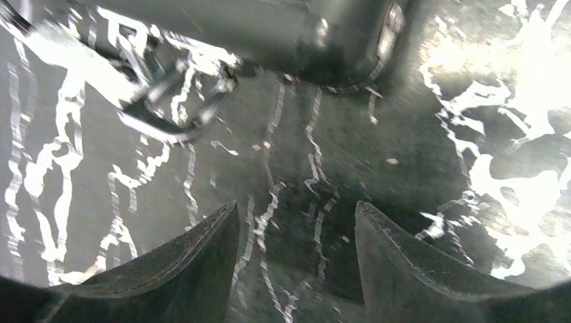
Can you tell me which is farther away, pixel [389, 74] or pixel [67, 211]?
pixel [67, 211]

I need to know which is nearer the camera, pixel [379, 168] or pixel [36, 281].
pixel [379, 168]

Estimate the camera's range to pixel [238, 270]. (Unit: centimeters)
~18.0 cm

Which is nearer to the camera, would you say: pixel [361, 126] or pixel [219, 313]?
pixel [219, 313]

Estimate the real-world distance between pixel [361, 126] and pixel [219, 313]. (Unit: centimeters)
~8.5 cm

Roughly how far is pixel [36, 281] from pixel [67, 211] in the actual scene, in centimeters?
~6.6 cm

